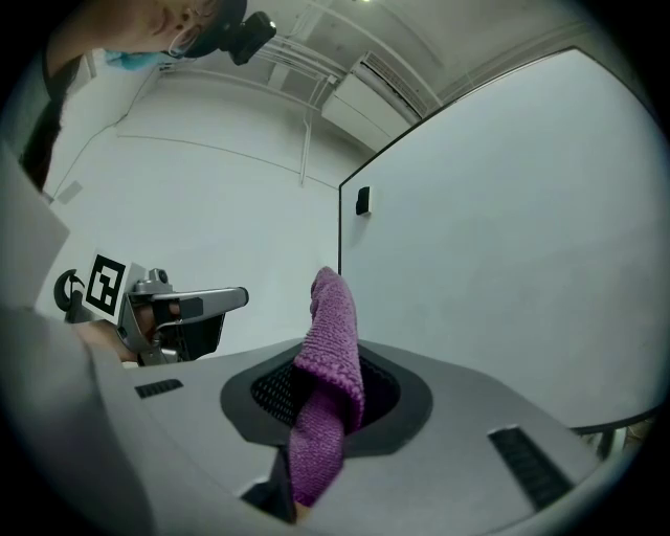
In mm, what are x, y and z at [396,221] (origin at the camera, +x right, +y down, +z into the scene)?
(198, -130, 469)

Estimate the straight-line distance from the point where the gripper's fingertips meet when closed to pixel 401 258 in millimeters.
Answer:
392

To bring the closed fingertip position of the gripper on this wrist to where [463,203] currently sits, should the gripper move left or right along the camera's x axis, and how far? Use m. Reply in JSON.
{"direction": "right", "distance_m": 0.318}

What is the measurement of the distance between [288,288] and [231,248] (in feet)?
1.377

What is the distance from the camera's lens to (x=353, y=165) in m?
1.649

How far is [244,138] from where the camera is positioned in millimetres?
983

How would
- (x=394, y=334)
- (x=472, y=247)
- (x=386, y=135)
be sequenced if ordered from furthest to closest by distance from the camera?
(x=386, y=135), (x=394, y=334), (x=472, y=247)

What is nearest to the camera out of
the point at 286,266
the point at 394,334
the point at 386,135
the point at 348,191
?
the point at 394,334

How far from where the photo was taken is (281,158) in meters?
1.138

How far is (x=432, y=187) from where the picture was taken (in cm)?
37.2

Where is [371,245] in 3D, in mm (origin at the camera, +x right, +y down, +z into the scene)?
(132, -60, 544)

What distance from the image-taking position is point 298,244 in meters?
1.078

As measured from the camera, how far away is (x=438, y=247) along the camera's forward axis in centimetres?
34.9

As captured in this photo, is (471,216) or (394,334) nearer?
(471,216)

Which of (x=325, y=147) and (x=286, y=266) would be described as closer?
(x=286, y=266)

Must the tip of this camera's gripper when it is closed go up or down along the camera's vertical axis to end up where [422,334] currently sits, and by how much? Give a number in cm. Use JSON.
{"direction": "down", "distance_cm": 12.8}

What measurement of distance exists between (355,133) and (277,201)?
1210mm

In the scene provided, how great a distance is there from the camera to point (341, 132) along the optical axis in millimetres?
1649

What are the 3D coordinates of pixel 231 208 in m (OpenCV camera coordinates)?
(-0.640, -0.338, 0.866)

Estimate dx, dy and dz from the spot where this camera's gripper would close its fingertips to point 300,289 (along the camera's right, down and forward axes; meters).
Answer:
(-0.208, 0.125, 0.911)

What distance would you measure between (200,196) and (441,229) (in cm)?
121.4

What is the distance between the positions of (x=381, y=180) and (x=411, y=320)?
494 mm

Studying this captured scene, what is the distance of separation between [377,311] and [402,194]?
0.383 metres

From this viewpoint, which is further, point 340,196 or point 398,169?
point 340,196

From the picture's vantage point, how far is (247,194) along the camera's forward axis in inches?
36.99

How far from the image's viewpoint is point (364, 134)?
1.423 m

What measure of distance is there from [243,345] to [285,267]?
53.2cm
